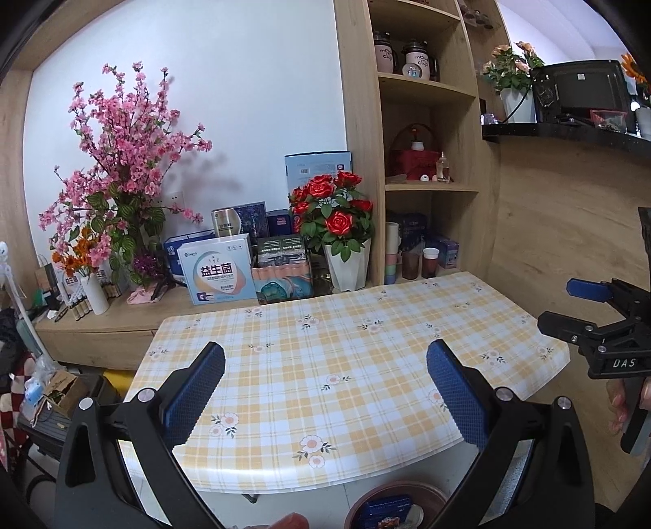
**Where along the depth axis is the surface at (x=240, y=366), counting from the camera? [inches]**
22

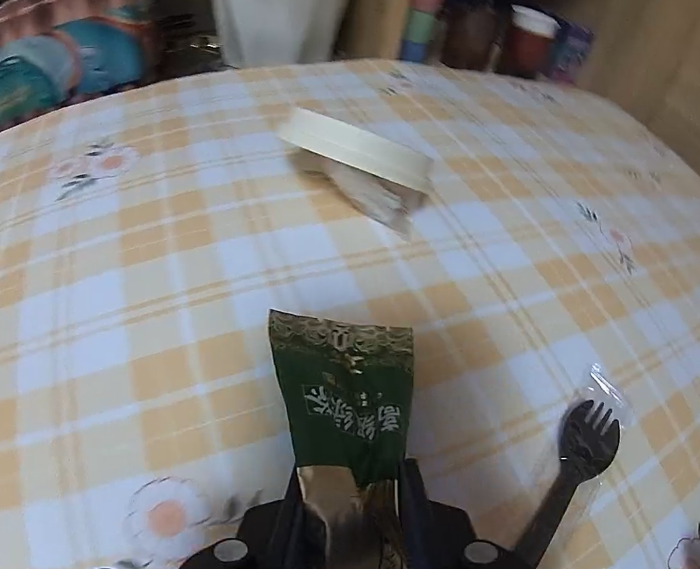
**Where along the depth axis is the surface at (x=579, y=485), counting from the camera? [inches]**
6

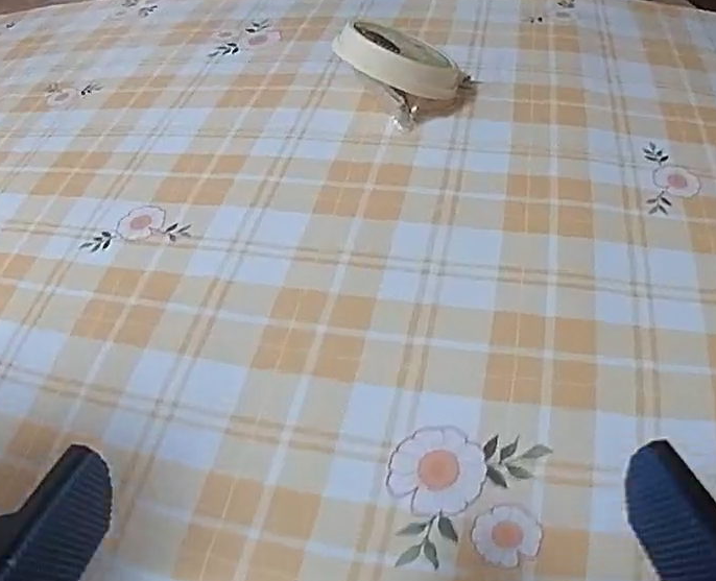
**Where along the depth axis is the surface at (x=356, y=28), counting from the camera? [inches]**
15

